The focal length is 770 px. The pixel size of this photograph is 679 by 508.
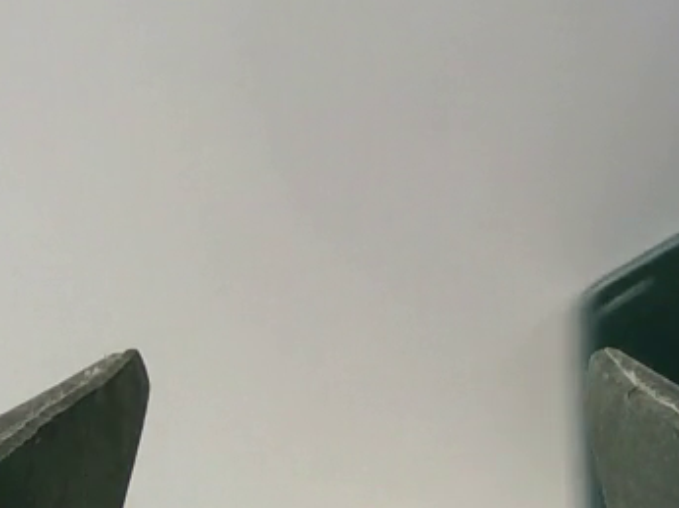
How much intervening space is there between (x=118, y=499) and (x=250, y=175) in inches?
14.46

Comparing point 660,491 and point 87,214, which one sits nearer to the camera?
point 660,491

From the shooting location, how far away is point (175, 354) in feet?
1.96

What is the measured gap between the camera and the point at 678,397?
112mm

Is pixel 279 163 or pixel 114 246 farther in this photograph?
pixel 114 246

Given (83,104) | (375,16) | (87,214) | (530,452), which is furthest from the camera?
(530,452)

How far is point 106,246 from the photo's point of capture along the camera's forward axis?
53.7 cm

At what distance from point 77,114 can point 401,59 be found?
202 millimetres

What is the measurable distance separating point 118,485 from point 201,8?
1.150ft

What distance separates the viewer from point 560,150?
1.507ft

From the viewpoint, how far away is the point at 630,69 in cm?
43.0

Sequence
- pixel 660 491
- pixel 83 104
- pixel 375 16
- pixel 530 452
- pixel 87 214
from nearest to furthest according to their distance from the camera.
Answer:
pixel 660 491
pixel 375 16
pixel 83 104
pixel 87 214
pixel 530 452

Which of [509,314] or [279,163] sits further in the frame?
[509,314]

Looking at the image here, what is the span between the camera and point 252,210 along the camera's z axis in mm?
508

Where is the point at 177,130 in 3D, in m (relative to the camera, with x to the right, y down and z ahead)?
(-0.099, -0.076, 0.481)

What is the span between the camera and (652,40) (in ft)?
1.38

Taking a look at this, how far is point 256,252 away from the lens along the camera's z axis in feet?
1.72

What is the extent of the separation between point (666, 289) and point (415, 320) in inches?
6.68

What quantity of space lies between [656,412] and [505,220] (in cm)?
39.0

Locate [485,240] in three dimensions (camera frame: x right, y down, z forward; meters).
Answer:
(0.096, -0.009, 0.498)

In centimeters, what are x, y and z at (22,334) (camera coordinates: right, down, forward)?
(-23.9, 6.1, 59.5)

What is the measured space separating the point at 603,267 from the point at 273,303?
0.748ft

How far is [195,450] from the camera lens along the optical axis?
65.6 cm
